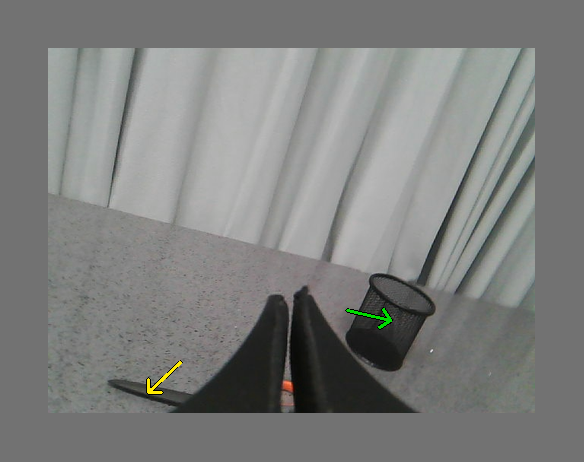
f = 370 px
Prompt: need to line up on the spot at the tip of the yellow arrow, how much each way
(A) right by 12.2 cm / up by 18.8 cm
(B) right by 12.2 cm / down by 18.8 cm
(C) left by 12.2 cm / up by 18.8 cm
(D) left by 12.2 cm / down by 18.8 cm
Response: D

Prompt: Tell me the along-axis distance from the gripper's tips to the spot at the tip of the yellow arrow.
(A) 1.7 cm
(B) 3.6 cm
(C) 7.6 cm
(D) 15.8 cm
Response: D

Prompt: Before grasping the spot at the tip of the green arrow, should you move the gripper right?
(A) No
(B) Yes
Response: B

